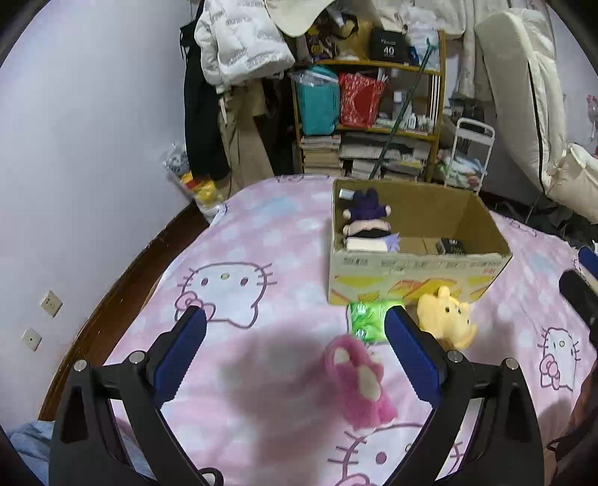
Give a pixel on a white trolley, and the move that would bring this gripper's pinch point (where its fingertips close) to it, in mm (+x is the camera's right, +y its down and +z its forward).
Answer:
[471,157], offset (896, -476, 731)

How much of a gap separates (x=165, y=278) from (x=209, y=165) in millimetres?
707

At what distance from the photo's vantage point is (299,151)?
1092 mm

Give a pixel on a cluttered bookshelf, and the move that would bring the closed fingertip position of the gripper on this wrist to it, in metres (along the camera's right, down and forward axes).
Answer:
[373,123], offset (0.369, -0.604, 0.809)

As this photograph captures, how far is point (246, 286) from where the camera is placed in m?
0.338

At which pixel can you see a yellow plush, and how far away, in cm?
(444, 317), 21.8 cm

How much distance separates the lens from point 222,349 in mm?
267

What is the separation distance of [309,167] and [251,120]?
0.377m

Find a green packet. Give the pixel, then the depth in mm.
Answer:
(364,321), 256 mm

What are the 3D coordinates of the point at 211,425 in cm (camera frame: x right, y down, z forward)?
(-9.6, 20.7, 18.9)

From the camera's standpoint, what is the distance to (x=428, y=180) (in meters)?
1.008

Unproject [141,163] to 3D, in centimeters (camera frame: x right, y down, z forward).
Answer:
(-71.5, -37.2, 84.3)

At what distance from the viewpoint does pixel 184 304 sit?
1.077 ft

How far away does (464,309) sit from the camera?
23.4 centimetres

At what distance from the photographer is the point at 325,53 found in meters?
0.759

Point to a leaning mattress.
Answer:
[523,93]

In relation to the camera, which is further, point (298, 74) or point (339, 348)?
point (298, 74)

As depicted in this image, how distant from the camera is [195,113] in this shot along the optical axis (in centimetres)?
82.2

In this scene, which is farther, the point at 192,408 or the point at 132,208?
the point at 132,208

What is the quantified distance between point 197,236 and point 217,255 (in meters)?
0.979

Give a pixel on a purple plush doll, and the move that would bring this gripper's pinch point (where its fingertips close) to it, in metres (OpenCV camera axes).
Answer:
[368,214], offset (0.103, -0.076, 0.185)

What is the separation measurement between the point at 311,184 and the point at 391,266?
1.220 ft

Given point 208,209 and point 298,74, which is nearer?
point 298,74
